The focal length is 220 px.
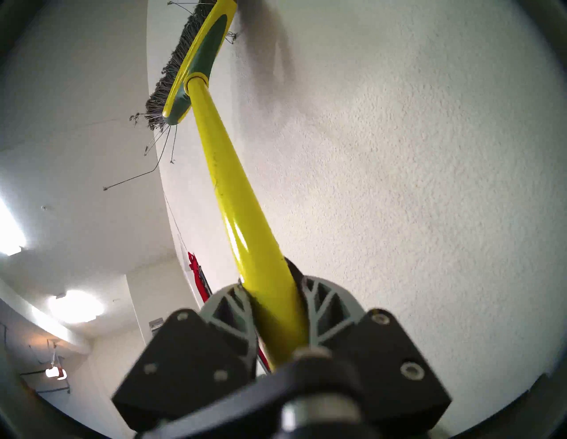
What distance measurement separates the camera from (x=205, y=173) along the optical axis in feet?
2.743

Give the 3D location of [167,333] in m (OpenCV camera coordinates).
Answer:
(-0.039, 0.040, 0.068)

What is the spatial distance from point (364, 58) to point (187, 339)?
11.64 inches

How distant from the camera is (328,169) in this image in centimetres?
31.6

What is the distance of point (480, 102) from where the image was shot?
145 millimetres

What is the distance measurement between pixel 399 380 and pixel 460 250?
21.1 cm

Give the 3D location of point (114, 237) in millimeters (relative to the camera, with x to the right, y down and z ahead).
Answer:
(-2261, 302, 2683)

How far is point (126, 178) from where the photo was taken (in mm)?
2213

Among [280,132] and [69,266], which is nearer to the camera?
[280,132]

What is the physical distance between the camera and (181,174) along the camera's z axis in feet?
4.164

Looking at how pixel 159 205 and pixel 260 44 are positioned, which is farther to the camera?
pixel 159 205

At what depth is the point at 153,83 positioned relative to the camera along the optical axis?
55.46 inches

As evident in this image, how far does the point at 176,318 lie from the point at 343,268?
308mm

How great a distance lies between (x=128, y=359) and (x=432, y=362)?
5.820 meters

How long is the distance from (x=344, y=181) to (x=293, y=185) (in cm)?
12.1

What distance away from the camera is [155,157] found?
2232mm

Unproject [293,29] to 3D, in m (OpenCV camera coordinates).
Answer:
(0.019, -0.279, 0.286)

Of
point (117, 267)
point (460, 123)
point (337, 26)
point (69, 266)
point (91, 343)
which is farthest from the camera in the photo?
point (91, 343)

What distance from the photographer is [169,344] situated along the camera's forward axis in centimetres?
6.3

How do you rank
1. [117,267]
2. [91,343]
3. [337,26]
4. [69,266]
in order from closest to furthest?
[337,26] → [69,266] → [117,267] → [91,343]

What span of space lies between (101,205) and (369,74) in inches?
116.50

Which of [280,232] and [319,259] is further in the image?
[280,232]

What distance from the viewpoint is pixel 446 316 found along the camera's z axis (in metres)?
0.220
